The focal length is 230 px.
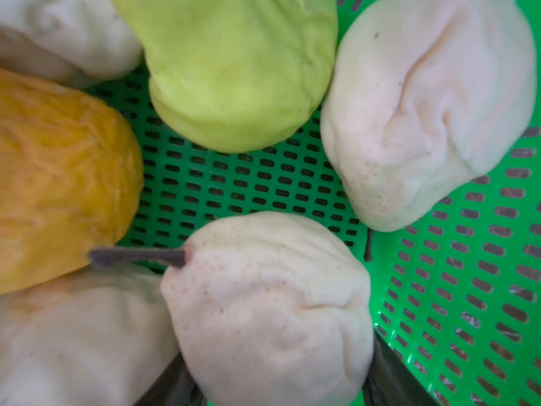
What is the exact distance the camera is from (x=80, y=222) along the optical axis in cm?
7.5

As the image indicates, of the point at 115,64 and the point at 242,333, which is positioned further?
the point at 115,64

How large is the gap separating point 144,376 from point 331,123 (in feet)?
0.323

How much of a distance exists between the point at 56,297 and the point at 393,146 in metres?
0.120

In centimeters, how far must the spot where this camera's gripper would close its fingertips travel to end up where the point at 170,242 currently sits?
7.3

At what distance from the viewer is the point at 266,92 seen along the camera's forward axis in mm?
66

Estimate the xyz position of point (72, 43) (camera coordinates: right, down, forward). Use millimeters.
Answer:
(-58, -44, 71)

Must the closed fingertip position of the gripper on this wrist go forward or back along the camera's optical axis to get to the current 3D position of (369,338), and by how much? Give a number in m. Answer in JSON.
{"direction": "back", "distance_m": 0.024}

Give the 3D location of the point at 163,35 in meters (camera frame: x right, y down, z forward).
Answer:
(-0.026, -0.039, 0.059)

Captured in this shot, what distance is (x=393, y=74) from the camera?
0.215 feet

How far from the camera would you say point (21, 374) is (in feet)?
0.215

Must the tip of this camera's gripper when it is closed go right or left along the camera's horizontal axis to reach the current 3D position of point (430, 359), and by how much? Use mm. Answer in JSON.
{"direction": "right", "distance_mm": 66}

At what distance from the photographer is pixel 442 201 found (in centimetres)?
10.0

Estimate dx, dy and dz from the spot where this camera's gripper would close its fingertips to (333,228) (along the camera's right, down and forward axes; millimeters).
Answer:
(31, -37, 37)

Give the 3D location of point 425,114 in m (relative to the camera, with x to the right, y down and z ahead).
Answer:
(0.045, -0.024, 0.064)

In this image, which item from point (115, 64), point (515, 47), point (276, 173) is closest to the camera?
point (515, 47)

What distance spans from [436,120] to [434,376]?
102 mm

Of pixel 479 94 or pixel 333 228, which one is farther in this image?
pixel 333 228

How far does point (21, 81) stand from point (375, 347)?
0.135 m

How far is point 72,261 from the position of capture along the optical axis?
79 millimetres

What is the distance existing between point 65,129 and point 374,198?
4.00 inches

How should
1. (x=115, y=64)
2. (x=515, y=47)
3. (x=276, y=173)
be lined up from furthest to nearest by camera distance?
(x=276, y=173), (x=115, y=64), (x=515, y=47)

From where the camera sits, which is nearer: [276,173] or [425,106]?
[425,106]

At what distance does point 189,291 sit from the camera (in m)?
0.066

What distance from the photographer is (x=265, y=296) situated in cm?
6.2

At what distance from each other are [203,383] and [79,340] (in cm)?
4.0

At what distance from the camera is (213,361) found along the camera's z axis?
0.208ft
